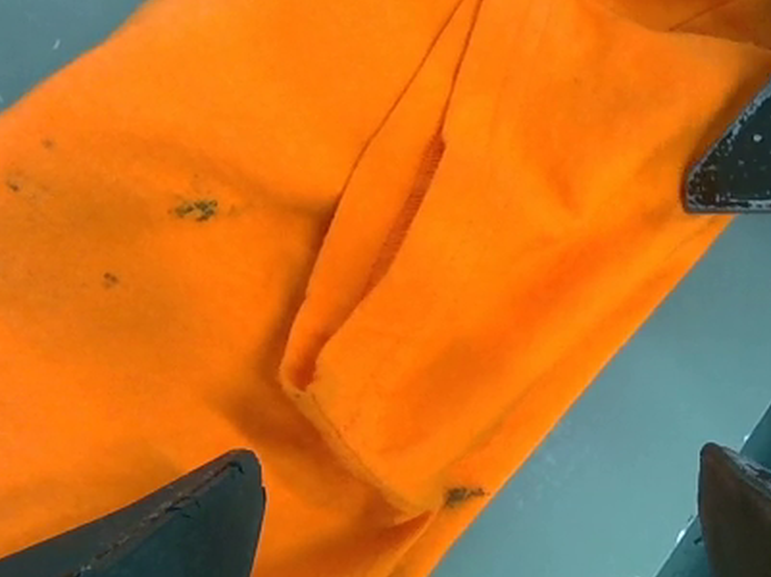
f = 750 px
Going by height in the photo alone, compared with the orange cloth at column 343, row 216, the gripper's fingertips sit lower.
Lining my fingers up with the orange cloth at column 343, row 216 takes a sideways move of 3.4 centimetres left.
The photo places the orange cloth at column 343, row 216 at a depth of 18.9 centimetres.
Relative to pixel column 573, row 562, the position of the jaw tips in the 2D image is higher.
